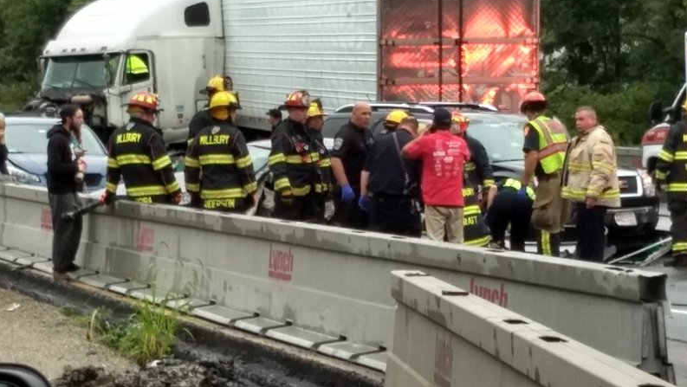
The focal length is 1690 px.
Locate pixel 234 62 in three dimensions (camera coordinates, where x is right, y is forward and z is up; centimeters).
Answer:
(-209, 3237, 250)

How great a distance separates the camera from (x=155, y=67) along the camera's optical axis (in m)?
31.9

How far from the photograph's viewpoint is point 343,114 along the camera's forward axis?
21094 mm

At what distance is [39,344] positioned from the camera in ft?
41.9

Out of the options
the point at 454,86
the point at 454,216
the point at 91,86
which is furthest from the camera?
the point at 91,86

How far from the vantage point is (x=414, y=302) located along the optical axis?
822 cm

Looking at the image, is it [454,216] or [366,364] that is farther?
[454,216]

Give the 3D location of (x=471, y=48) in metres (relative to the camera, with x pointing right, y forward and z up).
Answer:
(1.84, 24.26, 2.08)

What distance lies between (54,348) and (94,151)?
11.4m

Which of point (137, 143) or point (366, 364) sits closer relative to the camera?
point (366, 364)

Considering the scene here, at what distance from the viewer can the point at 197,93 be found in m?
32.7

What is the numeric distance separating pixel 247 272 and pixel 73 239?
384 cm

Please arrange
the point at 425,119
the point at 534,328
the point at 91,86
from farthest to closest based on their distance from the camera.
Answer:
the point at 91,86 > the point at 425,119 > the point at 534,328

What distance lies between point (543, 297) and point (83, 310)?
22.0 feet

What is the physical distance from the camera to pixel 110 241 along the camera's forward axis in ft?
52.7

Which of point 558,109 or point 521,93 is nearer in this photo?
point 521,93

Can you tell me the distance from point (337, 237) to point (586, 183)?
4.49 m

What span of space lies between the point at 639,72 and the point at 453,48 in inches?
1119

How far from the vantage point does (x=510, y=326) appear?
20.9ft

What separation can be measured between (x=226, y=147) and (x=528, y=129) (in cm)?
289

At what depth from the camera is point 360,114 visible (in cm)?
1650

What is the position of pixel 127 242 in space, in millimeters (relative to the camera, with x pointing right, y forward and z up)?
(-1988, 15606, -455)

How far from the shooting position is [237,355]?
11.9 m
